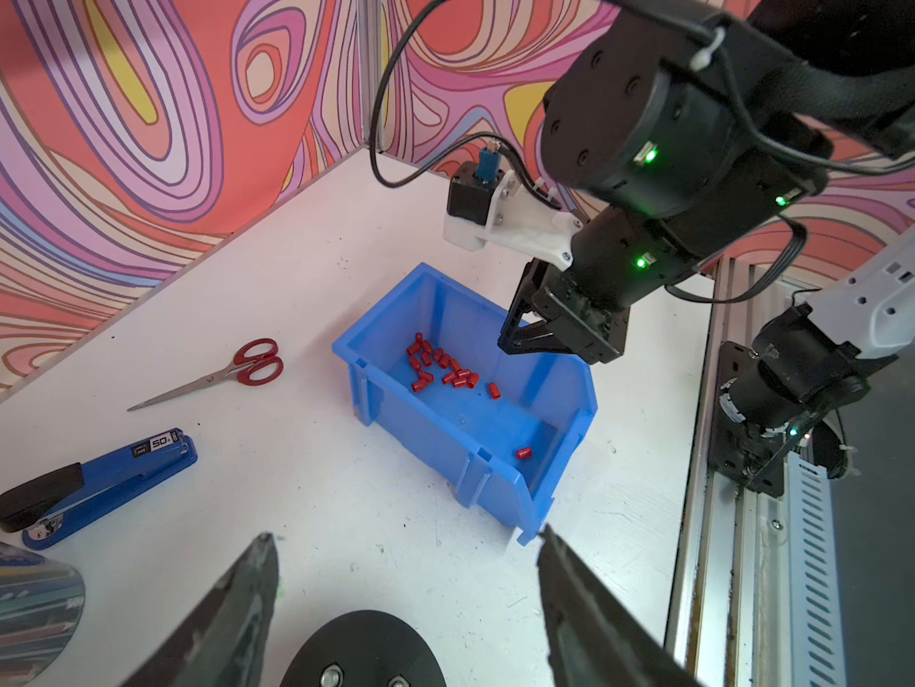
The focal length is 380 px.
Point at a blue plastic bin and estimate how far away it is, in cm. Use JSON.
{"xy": [514, 421], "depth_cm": 45.3}
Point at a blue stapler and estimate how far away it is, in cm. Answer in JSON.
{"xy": [50, 506], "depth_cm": 34.0}
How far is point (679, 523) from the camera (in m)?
0.39
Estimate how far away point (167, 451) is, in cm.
38.6
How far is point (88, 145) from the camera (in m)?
0.46
